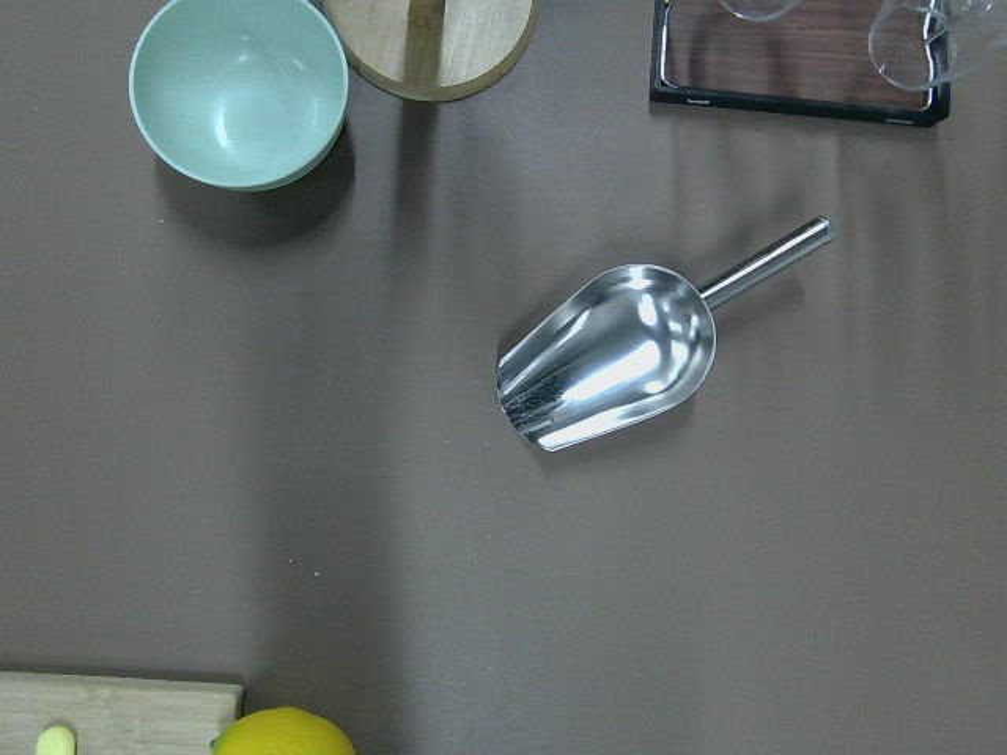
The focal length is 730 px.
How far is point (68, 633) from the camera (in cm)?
47.3
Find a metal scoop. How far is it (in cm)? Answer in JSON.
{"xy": [627, 346], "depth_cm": 47.9}
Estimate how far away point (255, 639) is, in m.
0.478
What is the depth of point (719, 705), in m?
0.487
